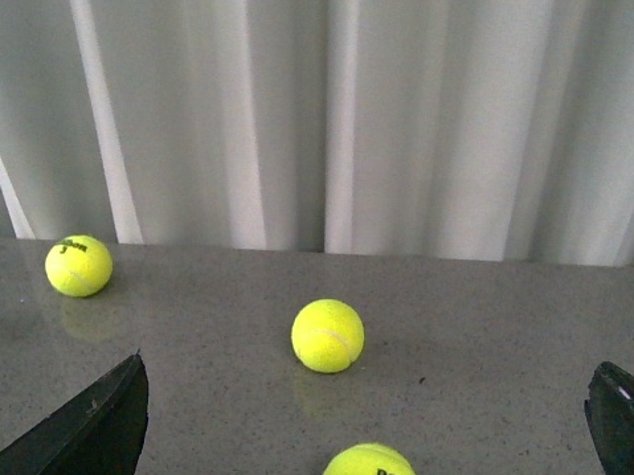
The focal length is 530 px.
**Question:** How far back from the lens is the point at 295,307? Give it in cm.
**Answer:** 59.0cm.

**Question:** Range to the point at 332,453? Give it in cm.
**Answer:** 41.3cm.

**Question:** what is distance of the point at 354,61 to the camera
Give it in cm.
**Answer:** 55.7cm.

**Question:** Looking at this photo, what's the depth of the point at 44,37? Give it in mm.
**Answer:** 614mm.

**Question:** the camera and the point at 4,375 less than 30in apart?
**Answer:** Yes.

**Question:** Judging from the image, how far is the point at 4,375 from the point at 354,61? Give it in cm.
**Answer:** 46.4cm.

